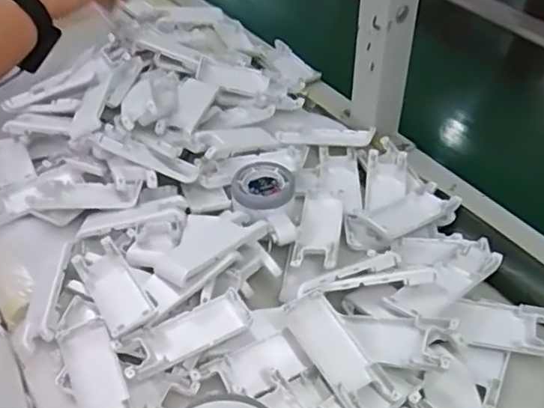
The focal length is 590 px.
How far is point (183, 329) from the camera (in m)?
0.453
